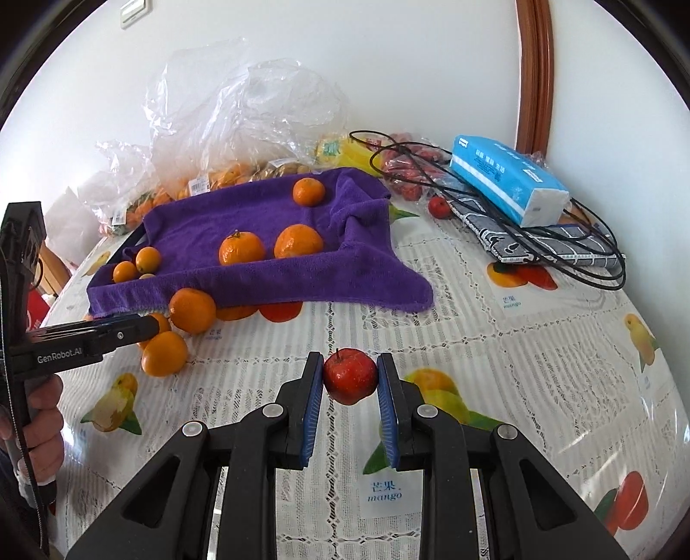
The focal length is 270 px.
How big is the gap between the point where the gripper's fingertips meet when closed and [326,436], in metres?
0.047

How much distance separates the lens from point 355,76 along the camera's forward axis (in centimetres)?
36.7

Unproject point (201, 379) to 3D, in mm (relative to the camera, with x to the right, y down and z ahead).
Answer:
(-109, 63, 165)

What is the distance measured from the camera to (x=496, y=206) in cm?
27.7

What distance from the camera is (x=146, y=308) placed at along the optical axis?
21.6 centimetres

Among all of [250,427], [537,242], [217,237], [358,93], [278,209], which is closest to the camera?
[250,427]

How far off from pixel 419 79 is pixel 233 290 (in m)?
0.490

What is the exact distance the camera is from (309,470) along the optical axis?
4.70 inches

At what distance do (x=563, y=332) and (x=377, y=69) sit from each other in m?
0.502

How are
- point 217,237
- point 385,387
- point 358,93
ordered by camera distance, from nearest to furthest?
point 385,387
point 217,237
point 358,93

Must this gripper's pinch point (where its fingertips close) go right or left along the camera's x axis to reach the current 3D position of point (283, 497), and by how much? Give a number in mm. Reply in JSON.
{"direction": "left", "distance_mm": 36}

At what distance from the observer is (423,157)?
13.60 inches

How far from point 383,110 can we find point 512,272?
0.398 m

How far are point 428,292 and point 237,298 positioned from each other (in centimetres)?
15.5

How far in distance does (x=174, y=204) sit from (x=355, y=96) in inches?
14.65

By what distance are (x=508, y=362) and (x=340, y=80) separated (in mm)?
508

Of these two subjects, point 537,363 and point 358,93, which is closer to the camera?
point 537,363

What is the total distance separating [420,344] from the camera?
0.176 metres

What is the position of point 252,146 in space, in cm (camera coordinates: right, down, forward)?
(-15.5, -23.6, 35.7)

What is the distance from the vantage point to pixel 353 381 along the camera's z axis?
0.102m

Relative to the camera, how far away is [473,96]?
379 mm

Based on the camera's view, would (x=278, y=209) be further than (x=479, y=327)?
Yes

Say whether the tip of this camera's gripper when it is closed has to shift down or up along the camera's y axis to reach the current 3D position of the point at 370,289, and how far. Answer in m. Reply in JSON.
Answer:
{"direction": "up", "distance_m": 0.039}

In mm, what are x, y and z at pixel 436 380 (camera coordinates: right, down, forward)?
(55, 55, 155)

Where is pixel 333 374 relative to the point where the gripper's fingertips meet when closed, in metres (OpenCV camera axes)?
(-0.008, -0.004, -0.025)

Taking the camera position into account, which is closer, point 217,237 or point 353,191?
point 353,191

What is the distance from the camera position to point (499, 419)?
0.419 ft
